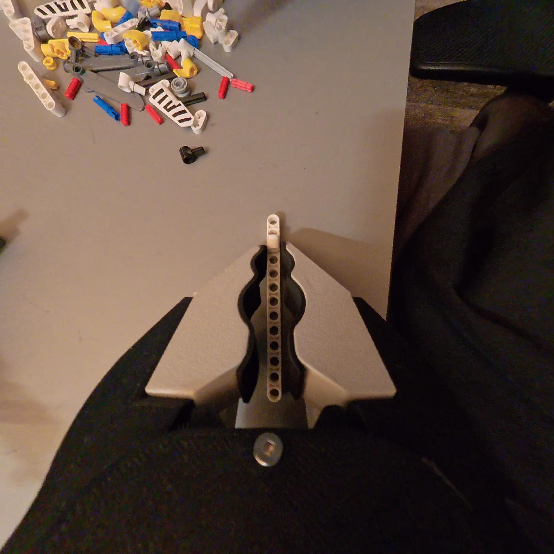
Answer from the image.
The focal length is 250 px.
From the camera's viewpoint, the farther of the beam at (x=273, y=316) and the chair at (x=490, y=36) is the chair.
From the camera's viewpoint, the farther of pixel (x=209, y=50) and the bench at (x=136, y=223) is pixel (x=209, y=50).
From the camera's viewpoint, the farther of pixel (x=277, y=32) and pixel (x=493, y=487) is pixel (x=277, y=32).
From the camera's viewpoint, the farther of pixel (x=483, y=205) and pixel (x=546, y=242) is pixel (x=483, y=205).
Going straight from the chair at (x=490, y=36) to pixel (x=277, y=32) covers 8.6 inches.
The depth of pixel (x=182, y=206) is 6.2 inches.
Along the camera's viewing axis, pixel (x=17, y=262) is 5.9 inches out.
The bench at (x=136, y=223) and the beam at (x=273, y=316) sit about 4.1 inches from each other.
